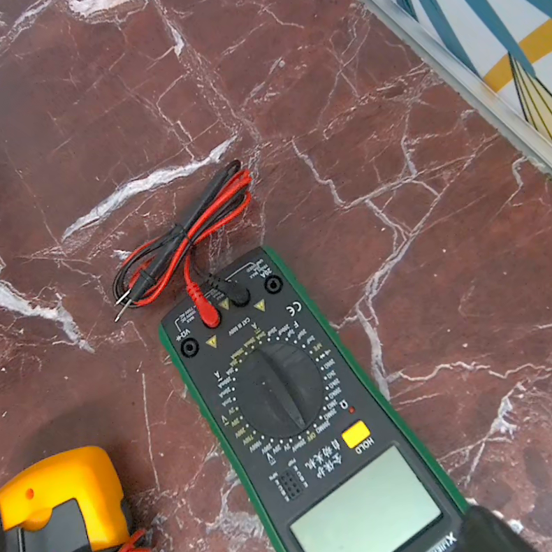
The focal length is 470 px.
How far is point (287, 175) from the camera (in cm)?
30.1
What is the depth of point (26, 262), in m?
0.314
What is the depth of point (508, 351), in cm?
25.6
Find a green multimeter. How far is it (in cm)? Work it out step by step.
Pixel: (361, 506)
Edges: (243, 485), (379, 392)
Span in pixels = sqrt((379 - 243)^2 + (485 - 392)^2) = 165 px
True span: about 8.0 cm
Depth = focal length * true span / span in pixels = 470 * 8.0 / 165 = 22.8 cm
